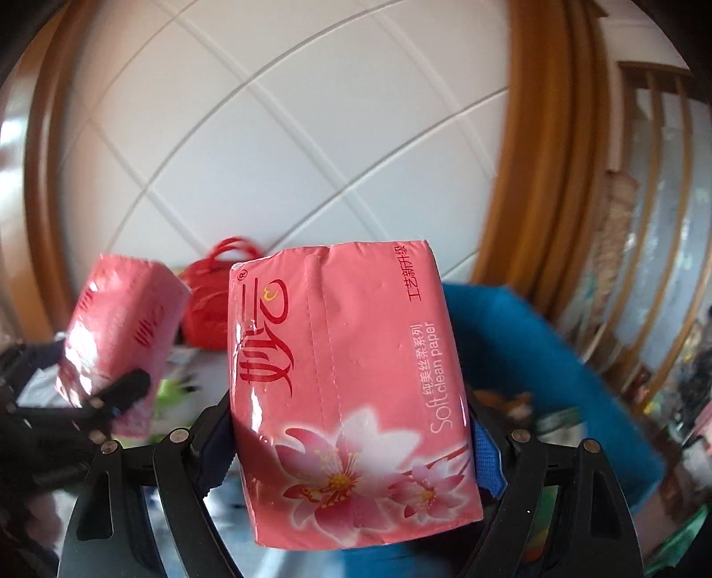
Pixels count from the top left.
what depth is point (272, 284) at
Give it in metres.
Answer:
0.097 m
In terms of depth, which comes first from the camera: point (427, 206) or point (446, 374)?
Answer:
point (446, 374)
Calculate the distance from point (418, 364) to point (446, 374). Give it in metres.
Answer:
0.010 m
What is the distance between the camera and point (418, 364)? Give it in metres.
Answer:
0.086 m
